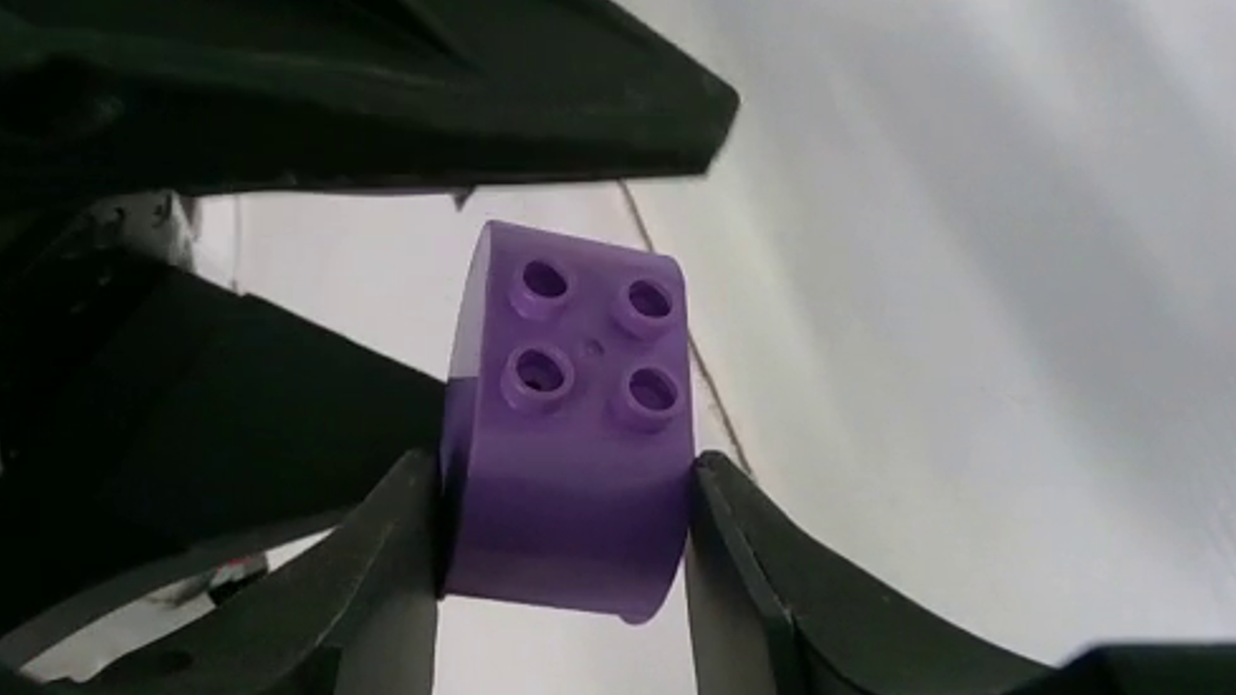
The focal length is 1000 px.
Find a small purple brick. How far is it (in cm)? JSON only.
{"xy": [567, 430], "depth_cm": 13.3}
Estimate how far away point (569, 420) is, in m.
0.134
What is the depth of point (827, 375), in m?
0.384
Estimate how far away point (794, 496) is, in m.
0.402
